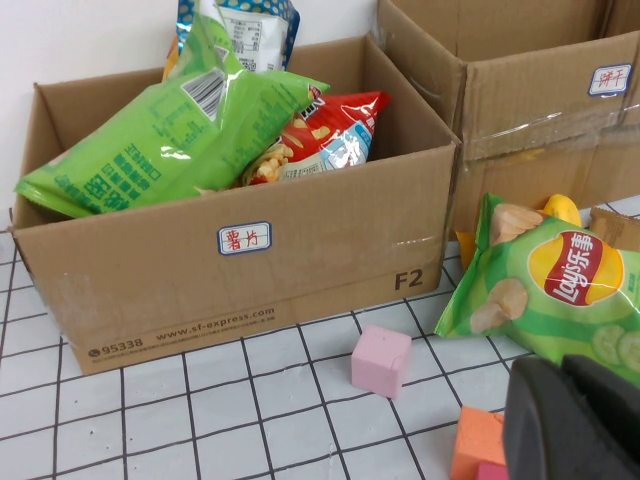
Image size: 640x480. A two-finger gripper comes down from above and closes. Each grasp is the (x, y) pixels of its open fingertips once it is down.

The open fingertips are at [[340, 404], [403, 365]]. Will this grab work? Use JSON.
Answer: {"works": false, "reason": "finger_hits_object"}

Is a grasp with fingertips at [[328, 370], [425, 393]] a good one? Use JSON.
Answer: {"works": true}

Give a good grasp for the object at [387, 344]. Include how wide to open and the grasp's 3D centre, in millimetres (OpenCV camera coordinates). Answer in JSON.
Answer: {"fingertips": [[337, 379], [419, 351]], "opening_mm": 69, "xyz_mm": [48, 90, 463]}

